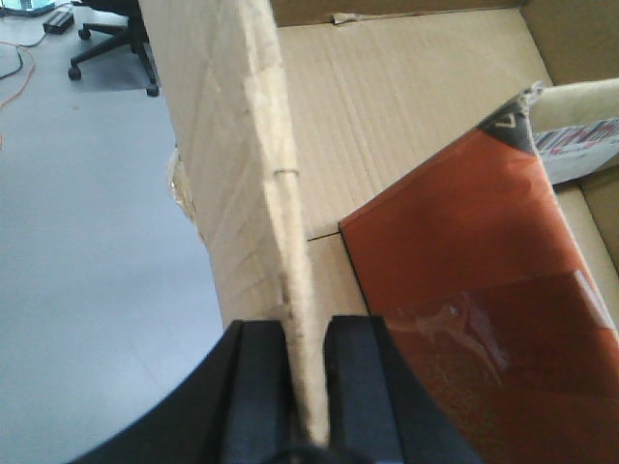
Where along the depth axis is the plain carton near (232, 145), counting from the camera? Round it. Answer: about 12 cm
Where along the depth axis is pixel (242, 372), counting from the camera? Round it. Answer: about 9 cm
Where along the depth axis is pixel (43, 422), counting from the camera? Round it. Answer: about 101 cm
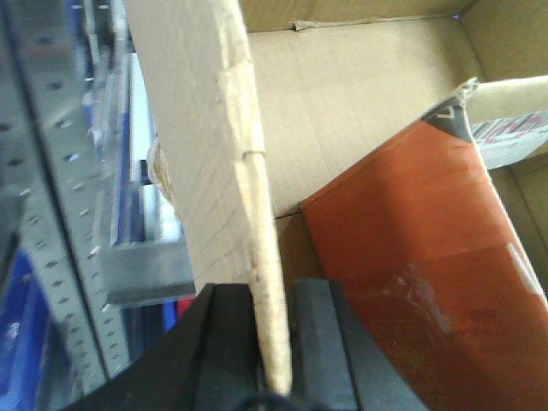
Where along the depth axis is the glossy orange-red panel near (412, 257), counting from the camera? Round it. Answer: about 20 cm
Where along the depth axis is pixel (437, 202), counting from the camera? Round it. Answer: about 18 cm
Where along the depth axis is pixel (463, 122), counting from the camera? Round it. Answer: about 17 cm
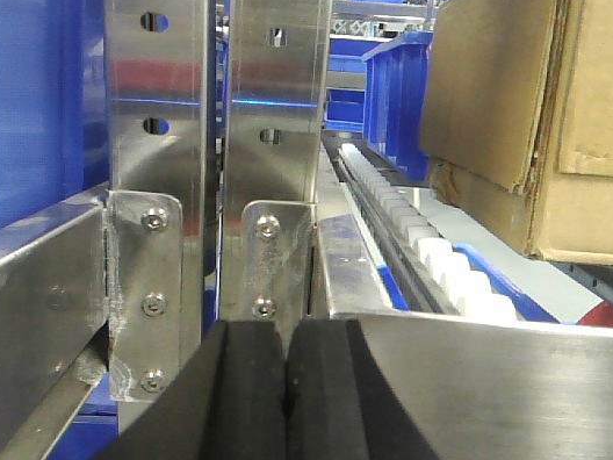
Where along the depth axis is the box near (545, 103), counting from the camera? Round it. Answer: about 33 cm
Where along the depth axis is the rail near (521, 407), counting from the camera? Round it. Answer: about 16 cm
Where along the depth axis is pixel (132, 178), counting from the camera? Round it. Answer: about 28 cm
